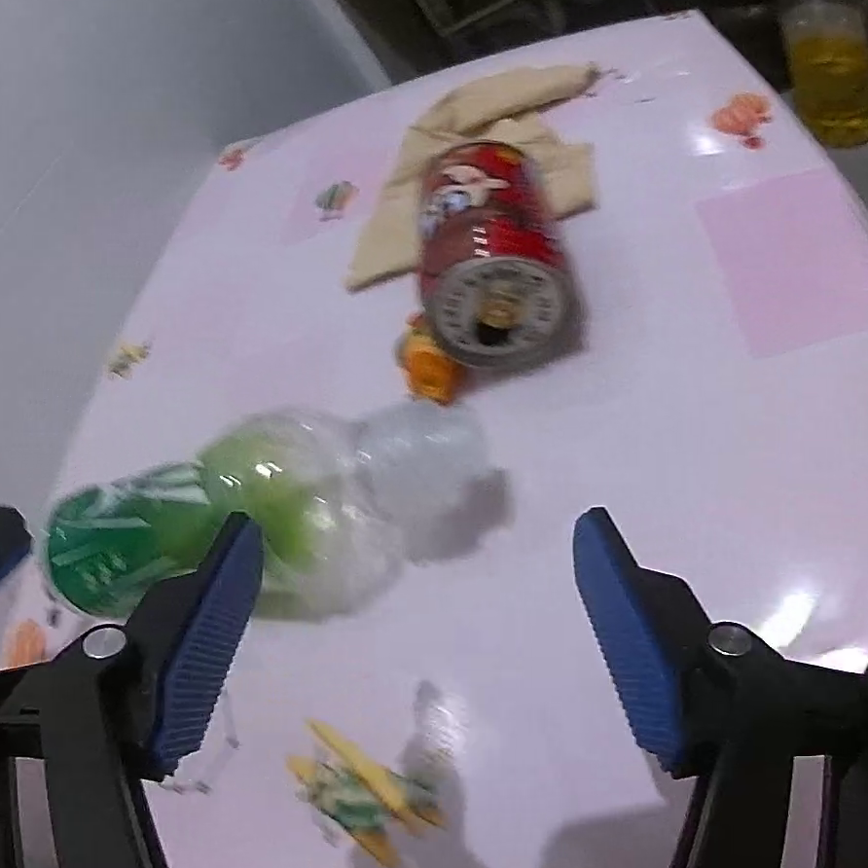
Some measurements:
(1) From the camera's view, which way should the can at 495,287 not be slid if it is meant to get closer to the bottle at 334,493 sideways: left or right?
(A) left (B) right
Solution: (B) right
(2) Which horizontal direction in the image must a gripper holding the can at 495,287 go to deliver it to the bottle at 334,493, left or right?
(A) left (B) right
Solution: (A) left
